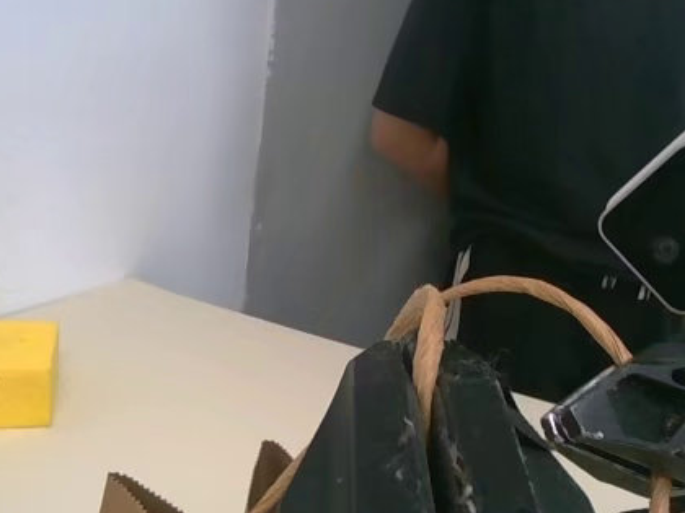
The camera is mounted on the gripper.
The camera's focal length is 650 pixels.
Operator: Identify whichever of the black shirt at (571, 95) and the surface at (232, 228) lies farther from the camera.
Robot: The surface at (232, 228) sits farther back.
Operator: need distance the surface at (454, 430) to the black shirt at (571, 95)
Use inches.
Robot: Around 34.7 in.
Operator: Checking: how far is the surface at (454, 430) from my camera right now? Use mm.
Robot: Depth: 67 mm.
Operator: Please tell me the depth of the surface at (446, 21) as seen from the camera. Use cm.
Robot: The depth is 88.7 cm.
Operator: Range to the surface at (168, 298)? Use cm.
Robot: It's about 80.1 cm away.
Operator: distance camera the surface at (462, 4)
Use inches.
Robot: I'd say 34.8 in.
